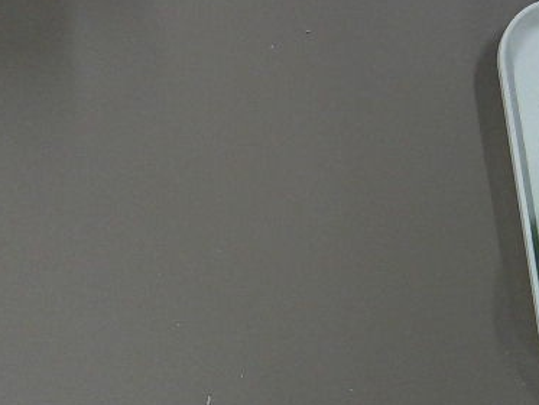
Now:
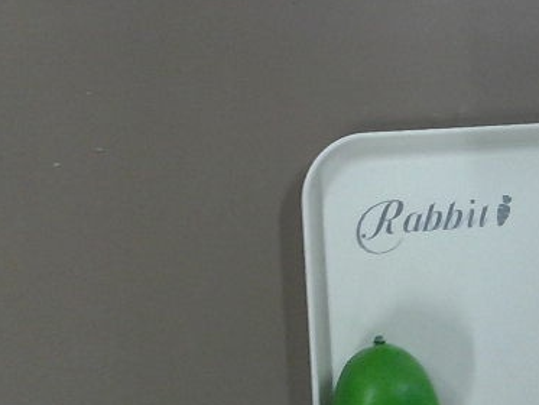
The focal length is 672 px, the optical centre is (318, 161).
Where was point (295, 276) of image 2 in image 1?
[494, 136]
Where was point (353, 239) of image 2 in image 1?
out of view
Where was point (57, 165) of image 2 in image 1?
[274, 48]
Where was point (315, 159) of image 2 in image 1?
[507, 27]
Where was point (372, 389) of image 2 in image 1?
out of view
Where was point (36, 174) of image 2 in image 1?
[258, 57]
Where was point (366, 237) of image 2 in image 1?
out of view
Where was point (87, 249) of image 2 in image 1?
[309, 121]
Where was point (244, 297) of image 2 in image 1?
[451, 156]
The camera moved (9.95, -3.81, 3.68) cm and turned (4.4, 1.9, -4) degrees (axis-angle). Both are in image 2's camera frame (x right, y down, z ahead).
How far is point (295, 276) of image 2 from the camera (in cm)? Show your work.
Same point in image 1: (494, 136)
Lens distortion: small
With the camera's turn undone = (494, 136) rotated by (-4.4, -1.9, 4) degrees = (470, 199)
Shift in x = 470 - 295 = 175 px
Pixels from centre = 470 - 318 = 152 px
Depth = (focal length × move right - pixels from centre × move ahead) / shift = (672 × 9.95 - 152 × 3.68) / 175 = (6686.4 - 559.36) / 175 = 6127.04 / 175 = 35.0 cm
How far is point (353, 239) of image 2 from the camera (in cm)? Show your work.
Same point in image 1: out of view, so can't triangulate
Depth by eye ≈ 35.5 cm
